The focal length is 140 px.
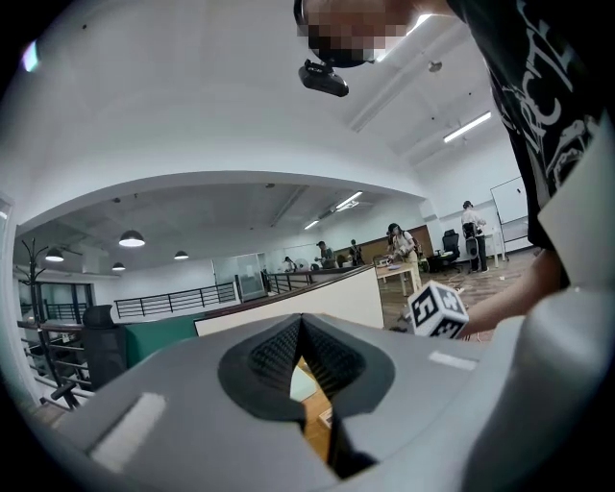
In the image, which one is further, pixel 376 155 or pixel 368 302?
pixel 376 155

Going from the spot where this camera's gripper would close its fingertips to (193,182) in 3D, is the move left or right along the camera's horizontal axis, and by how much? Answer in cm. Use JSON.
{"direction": "left", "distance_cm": 106.3}

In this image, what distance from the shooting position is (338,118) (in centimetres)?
217.7

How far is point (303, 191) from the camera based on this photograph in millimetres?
3991

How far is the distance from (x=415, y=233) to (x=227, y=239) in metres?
7.004

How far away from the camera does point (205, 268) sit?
5.312 m

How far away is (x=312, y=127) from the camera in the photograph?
1770 mm

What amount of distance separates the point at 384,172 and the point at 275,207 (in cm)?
350.8

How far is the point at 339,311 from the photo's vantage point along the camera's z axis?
1321 mm

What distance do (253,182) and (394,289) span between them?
4019mm

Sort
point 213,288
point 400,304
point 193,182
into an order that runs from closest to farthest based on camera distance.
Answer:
point 193,182 < point 400,304 < point 213,288

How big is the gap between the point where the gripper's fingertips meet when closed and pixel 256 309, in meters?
1.051

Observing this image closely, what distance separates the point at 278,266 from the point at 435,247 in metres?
5.631

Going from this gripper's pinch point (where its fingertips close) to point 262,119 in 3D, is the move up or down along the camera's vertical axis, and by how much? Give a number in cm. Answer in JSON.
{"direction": "up", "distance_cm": 159.3}

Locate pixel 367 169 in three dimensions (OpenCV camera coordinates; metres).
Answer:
(0.990, -1.279, 2.169)

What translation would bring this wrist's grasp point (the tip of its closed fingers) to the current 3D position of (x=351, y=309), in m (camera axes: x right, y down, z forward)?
(0.432, 0.609, 1.279)

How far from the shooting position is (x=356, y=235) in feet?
17.695

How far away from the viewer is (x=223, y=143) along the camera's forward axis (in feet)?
3.687

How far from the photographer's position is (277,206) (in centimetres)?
474.3

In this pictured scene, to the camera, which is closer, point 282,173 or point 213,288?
point 282,173

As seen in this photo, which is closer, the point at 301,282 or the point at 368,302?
the point at 368,302

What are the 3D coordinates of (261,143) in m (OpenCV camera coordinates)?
(-0.498, -1.096, 1.326)

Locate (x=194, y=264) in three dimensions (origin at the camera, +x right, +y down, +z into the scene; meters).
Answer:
(-4.728, 0.790, 5.099)

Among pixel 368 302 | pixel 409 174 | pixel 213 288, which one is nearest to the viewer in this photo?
pixel 368 302

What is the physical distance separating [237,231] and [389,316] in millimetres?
5890

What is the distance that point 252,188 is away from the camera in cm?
347.3

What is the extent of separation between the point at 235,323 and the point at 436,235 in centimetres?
535.7
